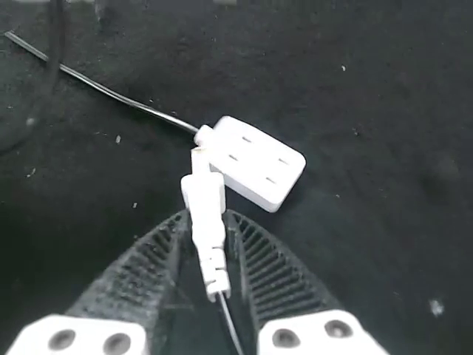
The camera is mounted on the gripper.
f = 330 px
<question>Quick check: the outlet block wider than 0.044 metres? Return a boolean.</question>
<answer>False</answer>
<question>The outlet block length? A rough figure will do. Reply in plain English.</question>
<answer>around 0.06 metres</answer>
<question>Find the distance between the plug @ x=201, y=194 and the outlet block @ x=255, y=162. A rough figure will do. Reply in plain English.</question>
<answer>Roughly 0.04 metres in a straight line.</answer>
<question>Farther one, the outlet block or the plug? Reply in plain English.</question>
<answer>The outlet block is the more distant one.</answer>
